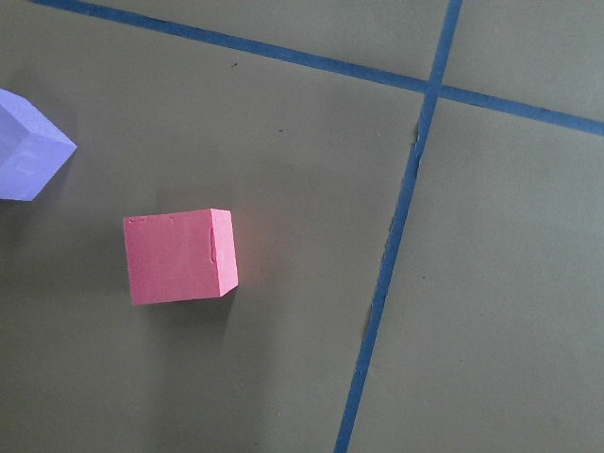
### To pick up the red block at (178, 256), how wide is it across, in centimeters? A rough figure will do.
8

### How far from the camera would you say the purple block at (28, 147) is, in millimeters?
311

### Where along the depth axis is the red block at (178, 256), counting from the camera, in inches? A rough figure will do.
12

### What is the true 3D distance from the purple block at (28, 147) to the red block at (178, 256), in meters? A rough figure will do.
0.14

